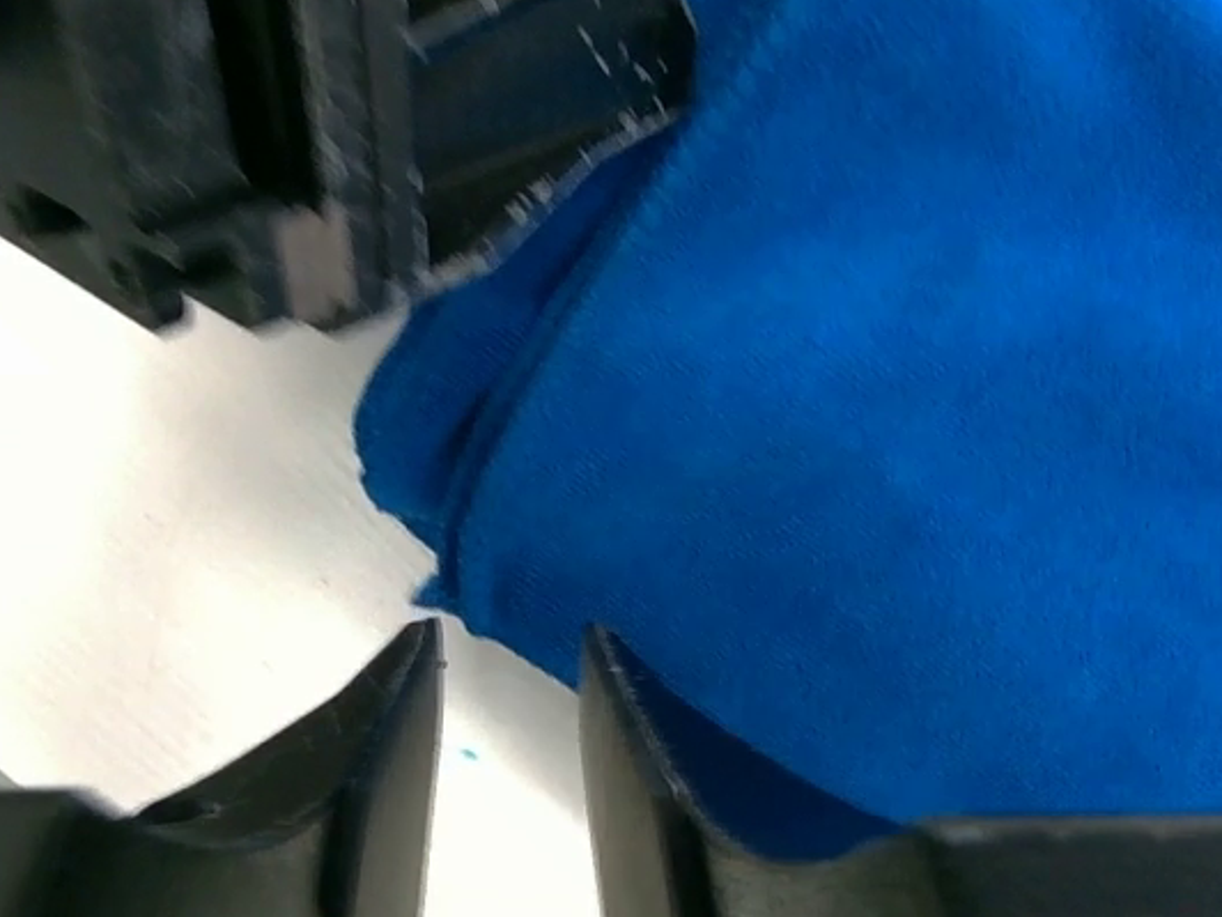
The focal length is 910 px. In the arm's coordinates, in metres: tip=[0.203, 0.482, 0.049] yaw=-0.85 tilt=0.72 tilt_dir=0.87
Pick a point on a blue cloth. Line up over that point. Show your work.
Blue cloth: pixel (844, 405)
Where the gripper would land: (525, 609)
Gap right in the picture ~ 0.056 m
Gap up in the picture ~ 0.038 m
Picture right, in the arm's axes = (cos(yaw), sin(yaw)) = (cos(-0.85), sin(-0.85)) = (0.660, -0.751)
Picture up, in the arm's axes = (-sin(yaw), cos(yaw)) = (0.751, 0.660)
Move = gap right * picture right + gap up * picture up = 0.056 * (0.660, -0.751) + 0.038 * (0.751, 0.660) = (0.065, -0.017) m
Goal = tip + move = (0.203, 0.482) + (0.065, -0.017) = (0.268, 0.465) m
Length of the move = sqrt(0.065**2 + (-0.017)**2) = 0.067 m
Lined up already (within 0.02 m)? 0.067 >= 0.02, so no
